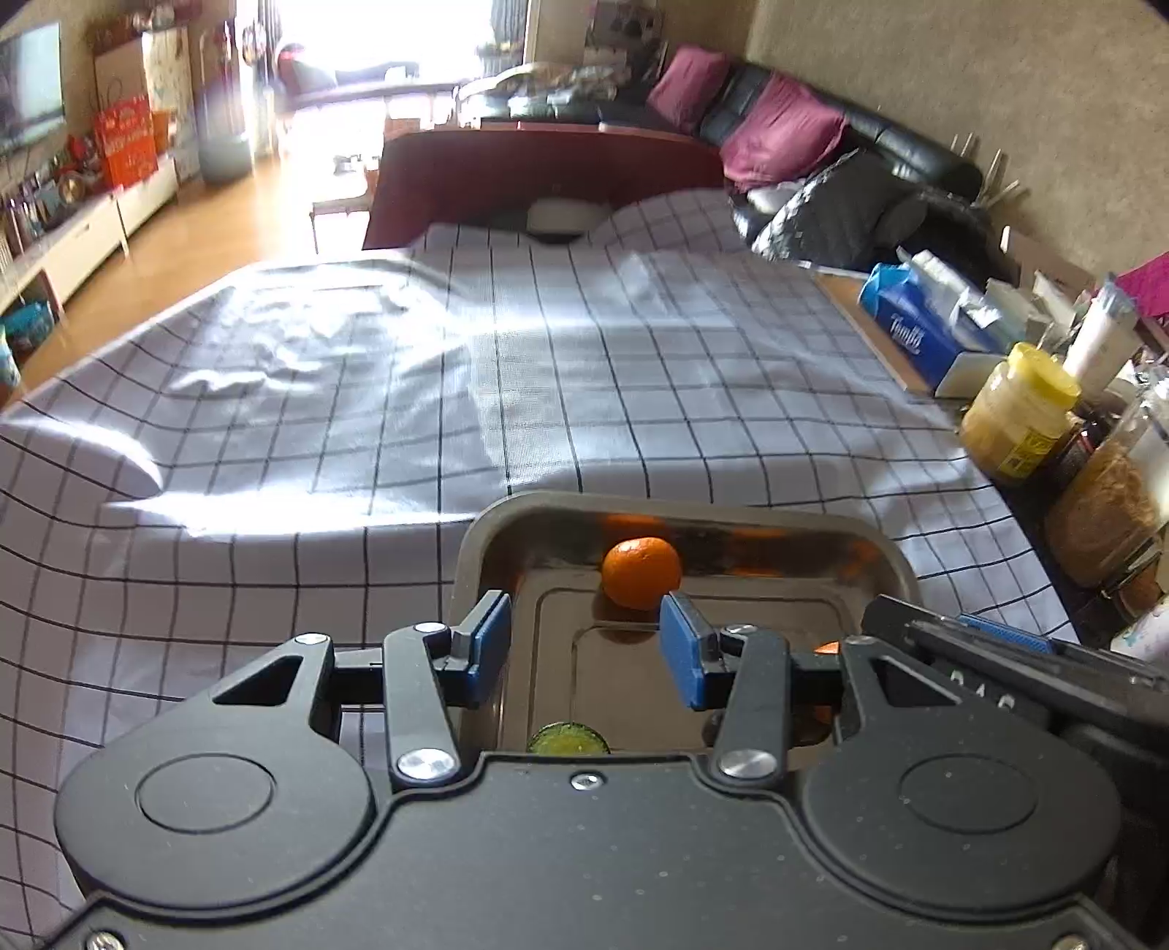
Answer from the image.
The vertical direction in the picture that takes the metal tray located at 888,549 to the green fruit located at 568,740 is down.
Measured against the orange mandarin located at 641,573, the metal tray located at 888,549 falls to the right in the image.
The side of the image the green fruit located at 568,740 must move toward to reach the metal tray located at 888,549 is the right.
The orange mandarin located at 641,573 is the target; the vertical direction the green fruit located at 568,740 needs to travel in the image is up.
